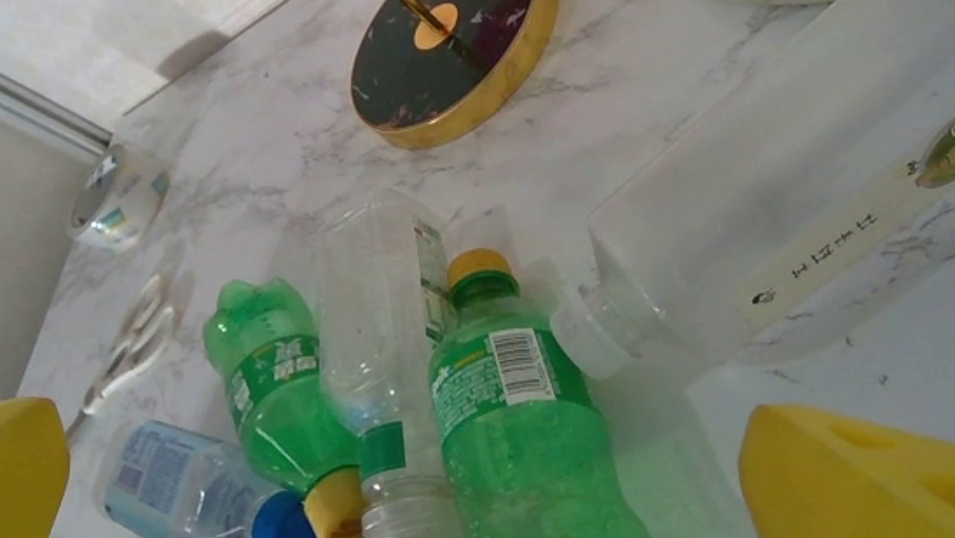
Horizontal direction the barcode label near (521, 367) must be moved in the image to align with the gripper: left.
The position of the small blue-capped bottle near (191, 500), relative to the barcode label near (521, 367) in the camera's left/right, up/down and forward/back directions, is 5.7 inches to the left, 3.6 inches down and 3.6 inches forward.
